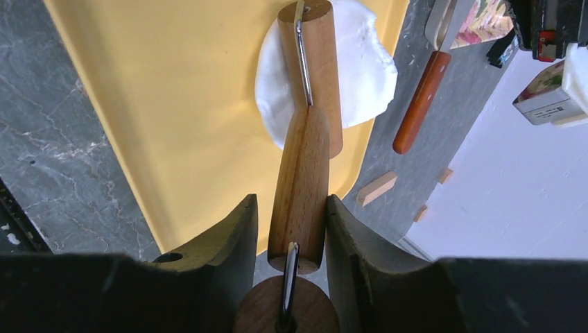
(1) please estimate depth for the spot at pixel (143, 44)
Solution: Close to 13.7 cm.
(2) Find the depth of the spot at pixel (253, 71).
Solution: About 18.6 cm.
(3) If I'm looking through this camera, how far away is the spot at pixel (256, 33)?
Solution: Roughly 17.1 cm from the viewpoint.
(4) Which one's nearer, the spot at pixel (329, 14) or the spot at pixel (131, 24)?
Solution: The nearer one is the spot at pixel (131, 24).
